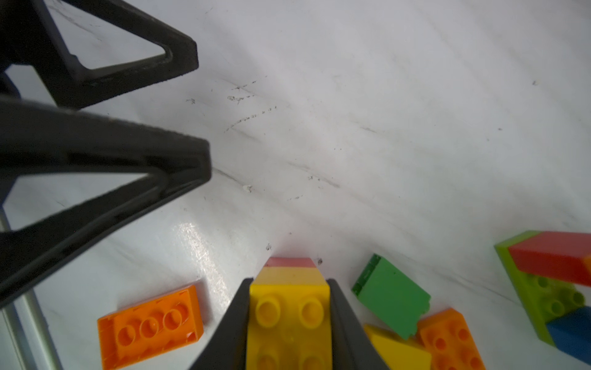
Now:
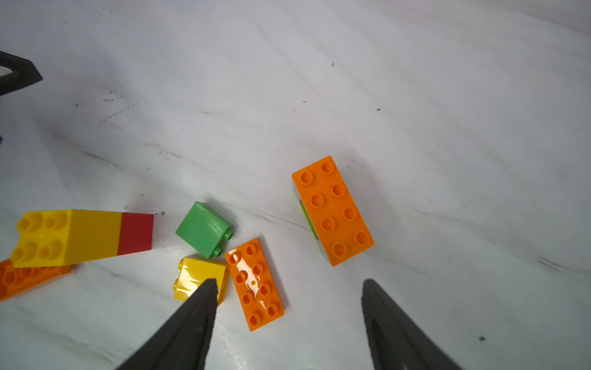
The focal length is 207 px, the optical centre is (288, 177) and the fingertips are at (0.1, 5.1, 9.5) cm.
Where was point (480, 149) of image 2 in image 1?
out of view
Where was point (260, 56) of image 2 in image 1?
[434, 61]
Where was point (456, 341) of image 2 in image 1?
out of view
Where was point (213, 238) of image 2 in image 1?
[413, 314]
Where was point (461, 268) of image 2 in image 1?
out of view
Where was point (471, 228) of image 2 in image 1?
out of view
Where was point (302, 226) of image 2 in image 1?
[509, 298]
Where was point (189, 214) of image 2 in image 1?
[372, 273]
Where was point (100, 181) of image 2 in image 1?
[232, 208]
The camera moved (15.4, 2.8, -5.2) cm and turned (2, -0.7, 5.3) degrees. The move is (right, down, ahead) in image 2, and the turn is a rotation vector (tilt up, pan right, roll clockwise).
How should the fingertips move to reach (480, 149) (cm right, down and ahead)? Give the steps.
Same point in image 1: out of view, so can't triangulate
Estimated depth ≈ 20.1 cm
Right of the camera ≈ 18.7 cm
Down from the camera ≈ -2.5 cm
Offset = (right, down, depth) - fingertips = (18.7, -2.5, 20.1) - (0.1, 5.1, 9.5) = (18.6, -7.6, 10.6) cm
Between the fingers? no
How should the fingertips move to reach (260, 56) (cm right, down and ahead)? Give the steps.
Same point in image 1: (434, 61)
Lens distortion: small
With the camera's turn undone = (434, 61) rotated by (-2, 0.7, -5.3) degrees = (424, 57)
Shift in x = 424 - 260 = 164 px
Pixels from centre = 424 - 288 = 136 px
Depth = (focal length × move right - pixels from centre × move ahead) / shift = (207 × 15.4 - 136 × (-5.2)) / 164 = (3187.8 - (-707.2)) / 164 = 3895 / 164 = 23.8 cm
Right of the camera ≈ -3.3 cm
Down from the camera ≈ -12.9 cm
Offset = (right, down, depth) - fingertips = (-3.3, -12.9, 23.8) - (0.1, 5.1, 9.5) = (-3.4, -18.0, 14.3) cm
Between the fingers? no
